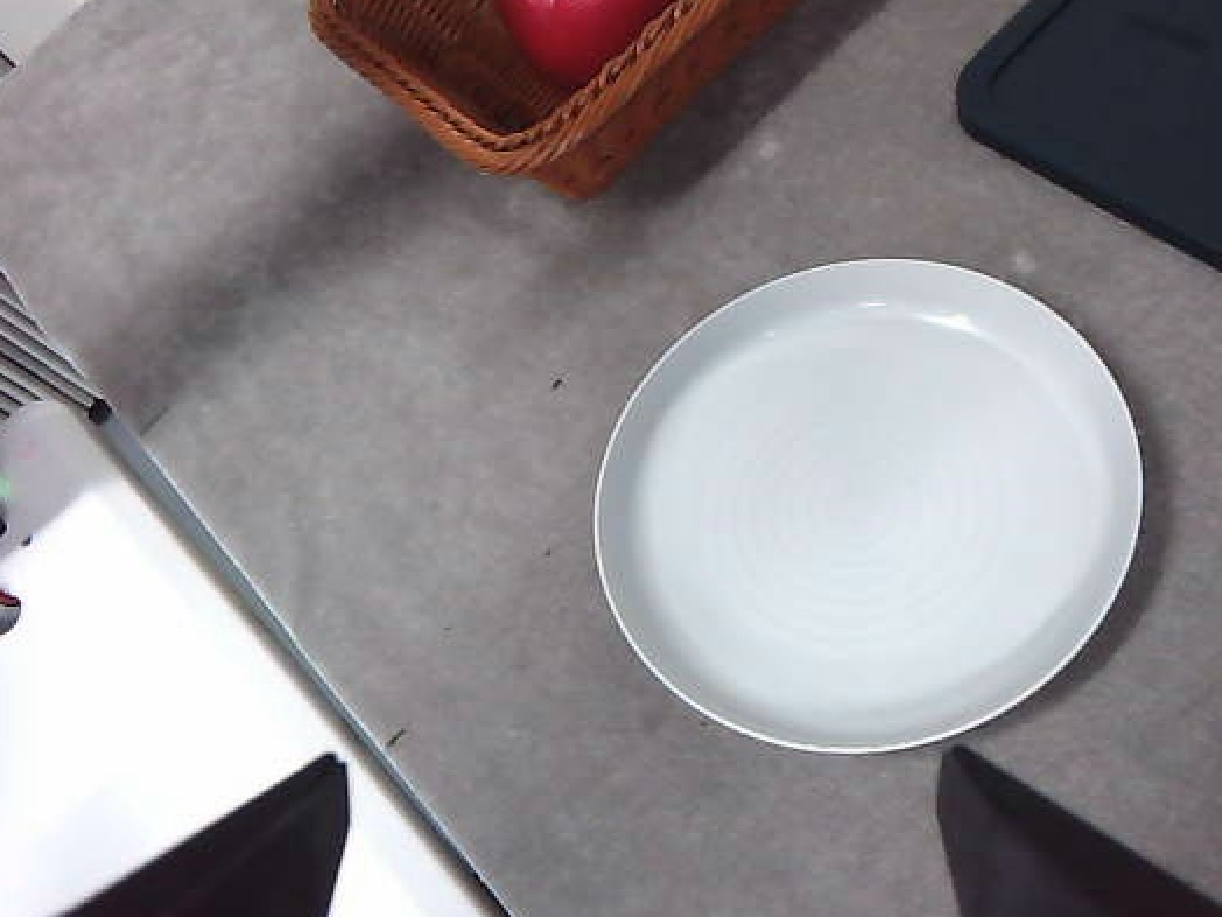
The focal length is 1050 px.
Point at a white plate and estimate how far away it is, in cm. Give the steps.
Position in the image: (871, 507)
Opposite edges: (593, 507), (1143, 507)
Apparent size = 1143 - 593 = 550 px
Physical size ≈ 18.6 cm
Depth = focal length * physical size / apparent size = 1050 * 18.6 / 550 = 35.5 cm
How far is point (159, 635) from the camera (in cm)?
46.1
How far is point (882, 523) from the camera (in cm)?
36.9
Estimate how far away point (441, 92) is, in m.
0.45
